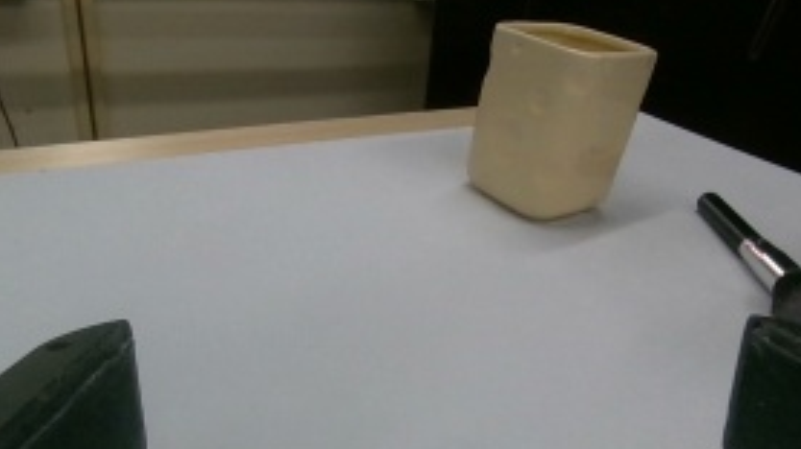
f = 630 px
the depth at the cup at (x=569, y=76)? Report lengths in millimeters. 356 mm
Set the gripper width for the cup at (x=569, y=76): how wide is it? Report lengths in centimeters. 9.8 cm
